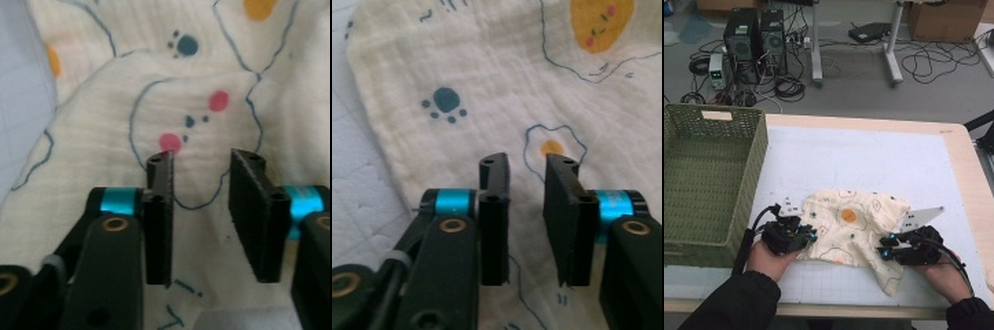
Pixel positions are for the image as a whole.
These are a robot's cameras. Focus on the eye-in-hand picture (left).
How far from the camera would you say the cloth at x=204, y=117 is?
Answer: 11.0 centimetres
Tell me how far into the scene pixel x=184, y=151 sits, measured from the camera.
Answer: 10.5 centimetres
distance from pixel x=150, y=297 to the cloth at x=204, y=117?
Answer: 6.3 centimetres
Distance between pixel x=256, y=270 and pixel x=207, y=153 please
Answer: 4.3 centimetres
